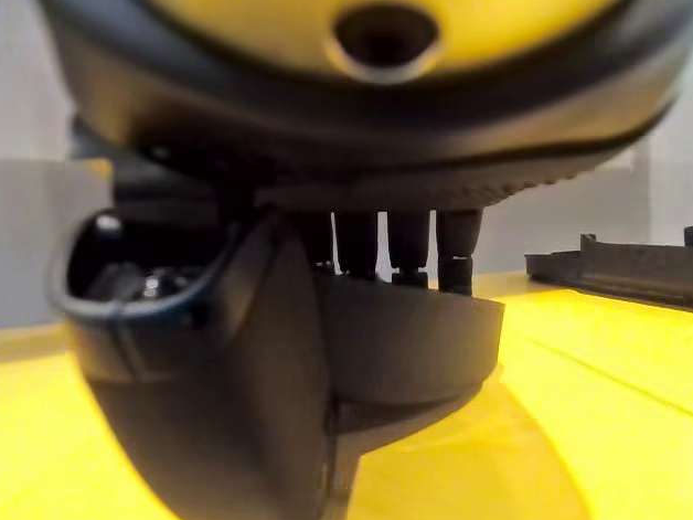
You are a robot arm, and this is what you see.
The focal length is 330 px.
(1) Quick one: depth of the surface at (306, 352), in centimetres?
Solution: 7.4 cm
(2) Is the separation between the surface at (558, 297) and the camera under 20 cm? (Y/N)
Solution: N
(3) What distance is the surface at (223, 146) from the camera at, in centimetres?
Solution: 5.3 cm
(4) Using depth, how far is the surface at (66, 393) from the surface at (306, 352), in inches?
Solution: 7.0 in
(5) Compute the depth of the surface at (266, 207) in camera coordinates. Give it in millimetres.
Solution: 63 mm
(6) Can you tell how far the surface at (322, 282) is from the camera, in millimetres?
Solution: 84 mm
